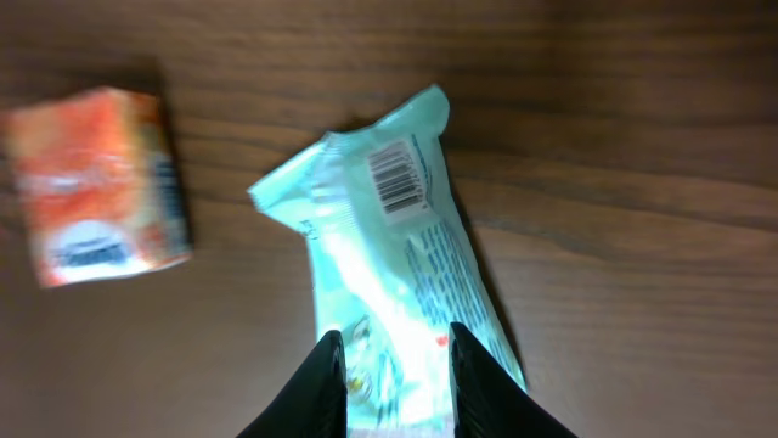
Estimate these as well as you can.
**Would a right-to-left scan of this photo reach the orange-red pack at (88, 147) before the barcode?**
no

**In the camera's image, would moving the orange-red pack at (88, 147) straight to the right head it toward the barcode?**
yes

